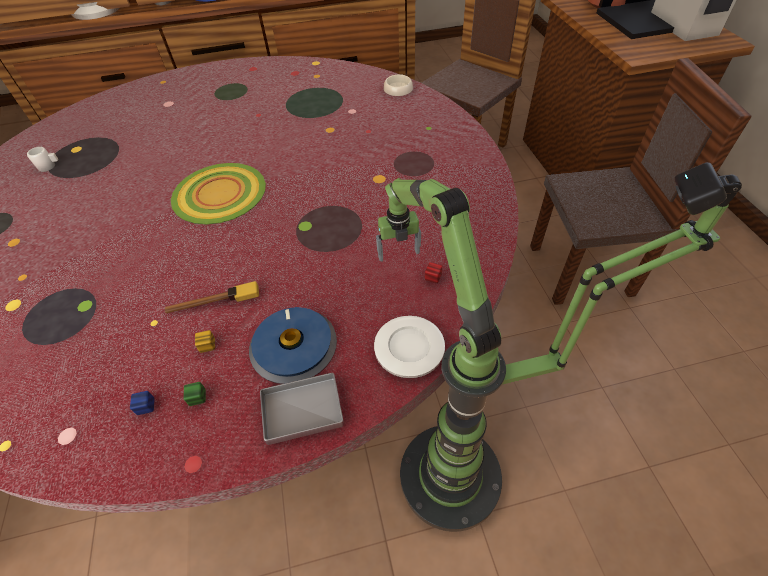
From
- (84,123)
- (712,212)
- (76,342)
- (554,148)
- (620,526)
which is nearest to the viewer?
(712,212)

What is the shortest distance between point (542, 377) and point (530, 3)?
6.918 feet

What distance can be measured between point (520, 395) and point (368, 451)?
2.469 feet

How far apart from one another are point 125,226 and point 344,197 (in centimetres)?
89.0

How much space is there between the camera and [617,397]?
2172 millimetres

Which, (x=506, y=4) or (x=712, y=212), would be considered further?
(x=506, y=4)

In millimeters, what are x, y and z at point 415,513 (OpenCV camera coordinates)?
(126, 904, 1879)

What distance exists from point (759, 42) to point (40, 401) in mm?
3715

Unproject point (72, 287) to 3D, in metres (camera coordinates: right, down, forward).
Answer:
(-1.128, -0.002, 1.697)

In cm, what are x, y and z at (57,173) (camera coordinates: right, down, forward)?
(-148.6, -52.1, 213.3)

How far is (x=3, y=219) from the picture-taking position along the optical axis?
1.946 m

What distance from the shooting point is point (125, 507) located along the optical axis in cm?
124.0

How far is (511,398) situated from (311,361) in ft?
3.799

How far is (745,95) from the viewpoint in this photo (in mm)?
2717

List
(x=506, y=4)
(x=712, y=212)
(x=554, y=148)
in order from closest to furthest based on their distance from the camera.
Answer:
(x=712, y=212) < (x=506, y=4) < (x=554, y=148)

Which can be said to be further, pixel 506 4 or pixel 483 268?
pixel 506 4

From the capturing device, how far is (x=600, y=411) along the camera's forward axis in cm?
213.3

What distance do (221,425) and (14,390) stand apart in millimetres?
682

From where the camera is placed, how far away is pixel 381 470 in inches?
79.03

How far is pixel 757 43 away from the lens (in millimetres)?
2586

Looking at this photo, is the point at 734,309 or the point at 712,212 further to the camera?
the point at 734,309

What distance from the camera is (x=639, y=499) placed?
6.211 feet

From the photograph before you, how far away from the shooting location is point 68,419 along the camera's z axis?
4.503 ft
